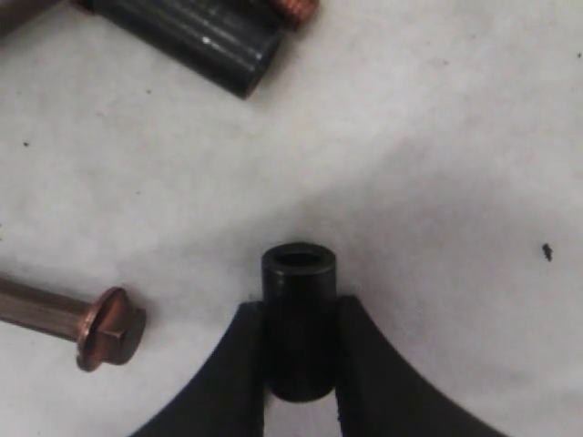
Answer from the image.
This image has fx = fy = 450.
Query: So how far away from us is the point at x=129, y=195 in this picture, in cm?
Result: It's roughly 10.5 cm from the lens.
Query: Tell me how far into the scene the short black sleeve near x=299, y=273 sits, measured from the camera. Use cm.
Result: I'd say 9.5 cm.
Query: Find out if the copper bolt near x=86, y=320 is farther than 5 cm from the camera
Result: yes
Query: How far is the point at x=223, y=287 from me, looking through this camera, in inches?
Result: 4.4 in.
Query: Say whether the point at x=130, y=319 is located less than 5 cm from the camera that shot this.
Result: no
